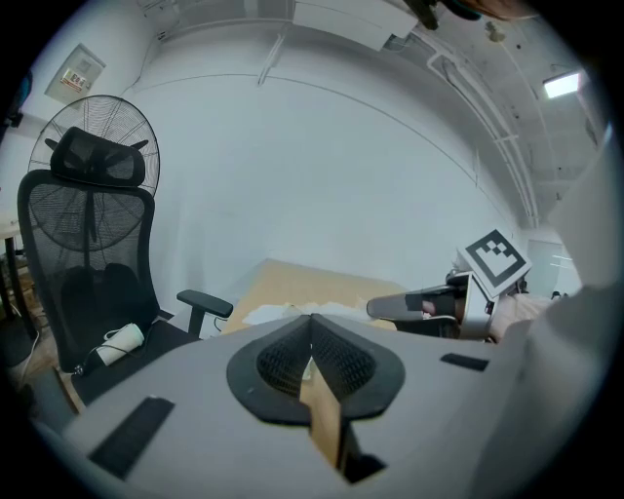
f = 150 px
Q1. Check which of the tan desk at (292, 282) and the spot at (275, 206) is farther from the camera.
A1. the spot at (275, 206)

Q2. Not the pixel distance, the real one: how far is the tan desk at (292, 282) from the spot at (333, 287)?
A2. about 7.7 inches

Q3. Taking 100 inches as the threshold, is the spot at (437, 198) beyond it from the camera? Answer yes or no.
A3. no

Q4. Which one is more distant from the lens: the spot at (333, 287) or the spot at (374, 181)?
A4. the spot at (374, 181)

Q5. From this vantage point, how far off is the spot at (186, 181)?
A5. about 30.2 inches

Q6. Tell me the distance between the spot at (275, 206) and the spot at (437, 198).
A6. about 55.4 inches

